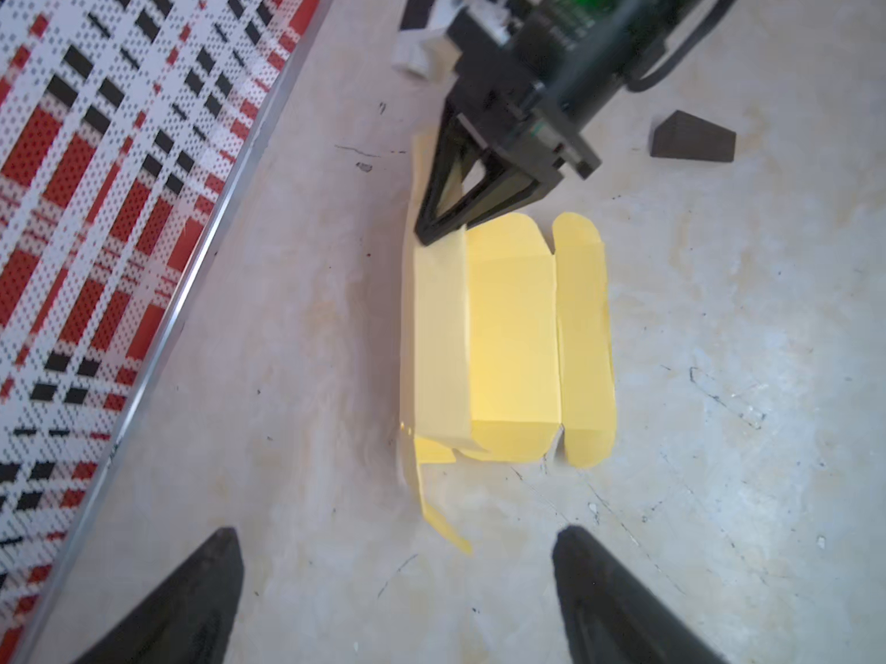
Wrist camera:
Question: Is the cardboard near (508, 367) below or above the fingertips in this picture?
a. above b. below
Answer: a.

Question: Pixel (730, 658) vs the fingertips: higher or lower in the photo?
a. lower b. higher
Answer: a.

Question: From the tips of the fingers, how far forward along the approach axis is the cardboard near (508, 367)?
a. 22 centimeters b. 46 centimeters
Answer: a.

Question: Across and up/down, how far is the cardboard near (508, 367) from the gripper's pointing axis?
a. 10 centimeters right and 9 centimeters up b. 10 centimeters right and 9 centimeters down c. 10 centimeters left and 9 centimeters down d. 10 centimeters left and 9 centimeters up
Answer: b.

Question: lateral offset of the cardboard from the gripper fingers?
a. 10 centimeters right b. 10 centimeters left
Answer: a.

